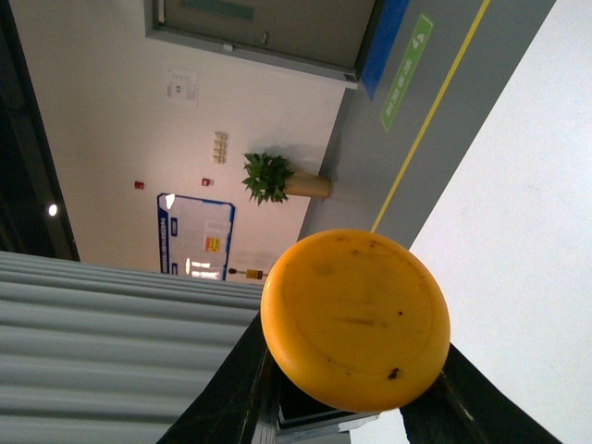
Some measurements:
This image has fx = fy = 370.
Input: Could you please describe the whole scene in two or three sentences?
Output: A smooth, rounded orange object appears in the foreground between dark gripper fingers, beside a broad white surface. The room behind appears turned on its side, with a potted green plant, a blue-framed board on a pale wall, and a grey floor marked with a yellow line. Grey ridged panelling fills the lower left of the view.
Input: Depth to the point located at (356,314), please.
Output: Around 0.068 m.
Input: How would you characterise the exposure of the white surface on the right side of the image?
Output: Very bright, with little visible detail.
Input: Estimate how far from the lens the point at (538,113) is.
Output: Around 0.365 m.
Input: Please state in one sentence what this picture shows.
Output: The picture shows a rounded orange object held in front of dark gripper fingers, with a white surface and an indoor room seen sideways behind it.
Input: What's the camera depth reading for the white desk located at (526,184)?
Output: Around 0.370 m.
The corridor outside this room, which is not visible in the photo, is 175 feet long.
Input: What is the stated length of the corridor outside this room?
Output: The corridor is stated to be 175 feet long.
